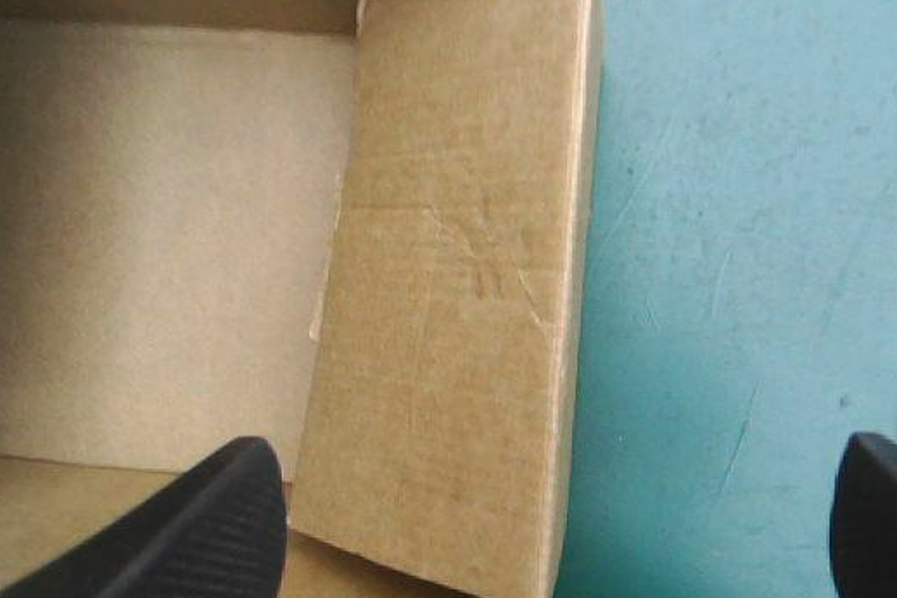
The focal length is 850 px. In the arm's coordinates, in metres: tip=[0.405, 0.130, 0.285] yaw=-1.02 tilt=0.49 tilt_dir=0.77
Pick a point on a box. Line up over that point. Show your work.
Box: at (292, 130)
Where the gripper would land: (604, 418)
Offset right in the image ≈ -0.123 m
Offset up in the image ≈ 0.109 m
Image right, in the arm's axes = (cos(yaw), sin(yaw)) = (cos(-1.02), sin(-1.02)) = (0.523, -0.852)
Image up, in the arm's axes = (-sin(yaw), cos(yaw)) = (0.852, 0.523)
Move = offset right * image right + offset up * image up = -0.123 * (0.523, -0.852) + 0.109 * (0.852, 0.523) = (0.029, 0.162) m
New position = tip + move = (0.405, 0.130) + (0.029, 0.162) = (0.434, 0.292) m
Length of the move = sqrt(0.029^2 + 0.162^2) = 0.165 m
Already lined up (within 0.02 m)? 0.165 >= 0.02, so no
